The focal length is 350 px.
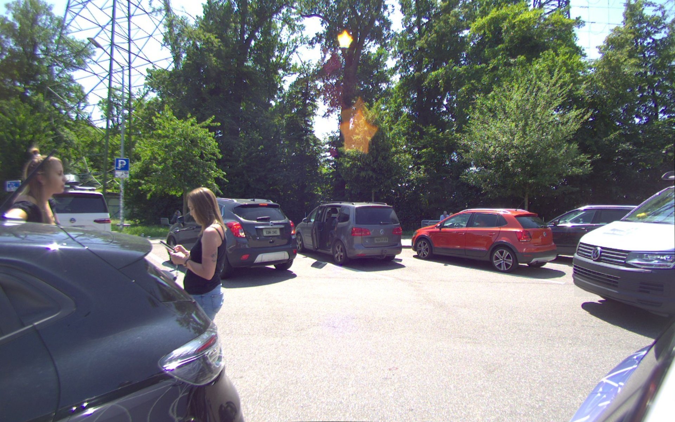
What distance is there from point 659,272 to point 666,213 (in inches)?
58.5

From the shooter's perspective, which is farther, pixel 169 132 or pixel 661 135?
pixel 661 135

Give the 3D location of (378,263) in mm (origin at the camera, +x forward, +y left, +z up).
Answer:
(9300, -1198, -1447)

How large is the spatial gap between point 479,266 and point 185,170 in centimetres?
1504

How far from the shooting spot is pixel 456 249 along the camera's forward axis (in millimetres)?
9441

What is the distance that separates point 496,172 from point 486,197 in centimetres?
437

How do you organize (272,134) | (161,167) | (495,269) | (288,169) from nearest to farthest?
(495,269)
(161,167)
(288,169)
(272,134)

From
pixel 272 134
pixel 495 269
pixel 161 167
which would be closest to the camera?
pixel 495 269

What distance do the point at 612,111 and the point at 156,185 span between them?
2679cm

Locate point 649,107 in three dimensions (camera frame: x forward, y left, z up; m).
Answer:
(23.04, -20.89, 6.34)

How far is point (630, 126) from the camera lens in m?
20.6

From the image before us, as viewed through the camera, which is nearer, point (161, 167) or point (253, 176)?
point (161, 167)

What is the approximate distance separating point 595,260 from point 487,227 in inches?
147

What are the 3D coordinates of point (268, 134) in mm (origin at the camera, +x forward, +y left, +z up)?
(28819, 5315, 5761)

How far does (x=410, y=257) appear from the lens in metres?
10.4

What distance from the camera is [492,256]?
337 inches

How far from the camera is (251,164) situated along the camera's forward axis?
87.4 feet

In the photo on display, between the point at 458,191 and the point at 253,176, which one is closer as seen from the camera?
the point at 458,191

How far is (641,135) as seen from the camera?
1996 centimetres

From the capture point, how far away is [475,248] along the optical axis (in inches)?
353

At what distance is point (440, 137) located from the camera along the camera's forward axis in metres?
25.0

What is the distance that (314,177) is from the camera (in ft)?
90.4

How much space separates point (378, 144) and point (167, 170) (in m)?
10.8
